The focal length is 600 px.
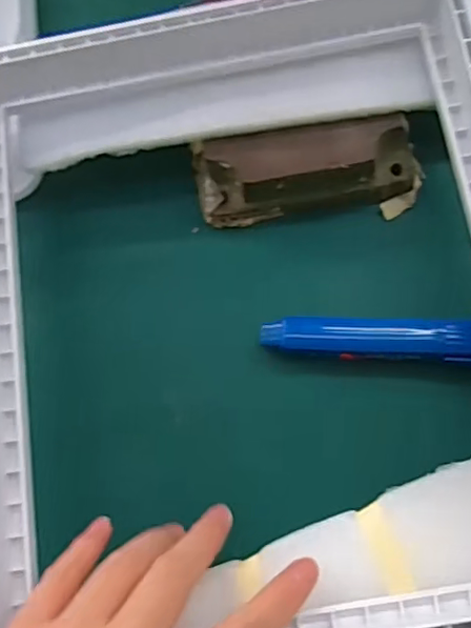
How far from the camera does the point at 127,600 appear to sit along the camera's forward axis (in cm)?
22.4

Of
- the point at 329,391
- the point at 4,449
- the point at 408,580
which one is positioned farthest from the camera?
the point at 329,391

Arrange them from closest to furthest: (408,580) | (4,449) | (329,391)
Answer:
1. (408,580)
2. (4,449)
3. (329,391)

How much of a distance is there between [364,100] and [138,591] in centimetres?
27.7

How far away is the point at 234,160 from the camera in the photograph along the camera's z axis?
0.348m

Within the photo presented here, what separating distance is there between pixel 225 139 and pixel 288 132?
36mm

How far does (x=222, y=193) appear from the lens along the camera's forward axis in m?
0.363

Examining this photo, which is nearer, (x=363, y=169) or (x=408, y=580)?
(x=408, y=580)

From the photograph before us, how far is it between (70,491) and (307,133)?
0.230m

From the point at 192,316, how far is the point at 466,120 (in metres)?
0.179

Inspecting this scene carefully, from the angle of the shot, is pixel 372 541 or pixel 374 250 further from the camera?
pixel 374 250

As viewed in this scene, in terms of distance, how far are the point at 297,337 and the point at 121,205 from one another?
0.151 meters

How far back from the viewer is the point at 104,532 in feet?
0.908

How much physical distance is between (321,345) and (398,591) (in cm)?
13.1

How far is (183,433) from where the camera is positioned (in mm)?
325

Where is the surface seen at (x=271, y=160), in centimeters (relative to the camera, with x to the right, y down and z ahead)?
(2.1, -8.3, 34.5)

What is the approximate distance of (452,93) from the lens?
12.75 inches

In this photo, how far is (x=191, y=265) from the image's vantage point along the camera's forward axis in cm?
36.6

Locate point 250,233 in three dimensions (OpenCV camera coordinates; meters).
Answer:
(0.010, -0.047, 0.369)

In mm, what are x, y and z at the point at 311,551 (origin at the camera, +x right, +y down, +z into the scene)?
(35, 109, 262)

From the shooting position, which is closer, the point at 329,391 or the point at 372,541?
the point at 372,541

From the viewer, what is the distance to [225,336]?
0.350 meters

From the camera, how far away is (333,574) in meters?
0.257
